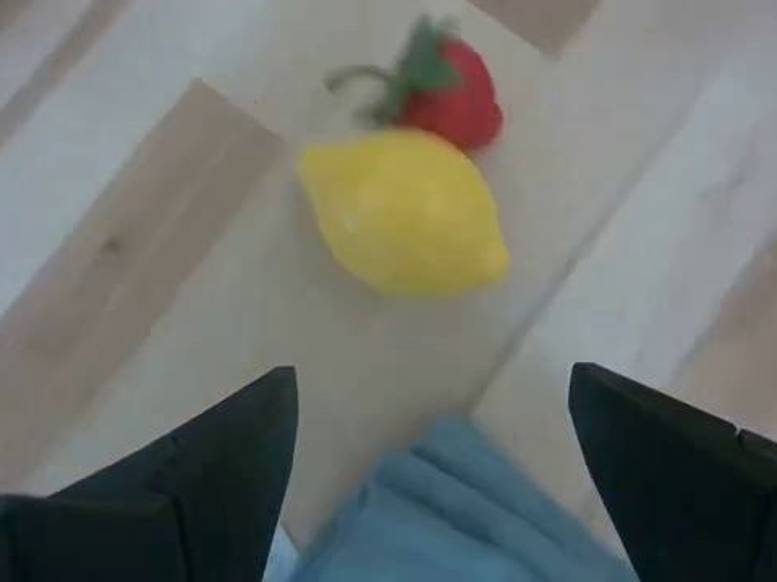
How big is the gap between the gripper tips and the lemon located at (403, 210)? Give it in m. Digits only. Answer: 0.044
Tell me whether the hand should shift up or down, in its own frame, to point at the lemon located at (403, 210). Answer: up
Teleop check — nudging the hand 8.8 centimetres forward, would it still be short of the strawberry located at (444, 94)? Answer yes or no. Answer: No
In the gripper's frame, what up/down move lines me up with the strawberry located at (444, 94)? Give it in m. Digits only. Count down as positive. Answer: -0.056
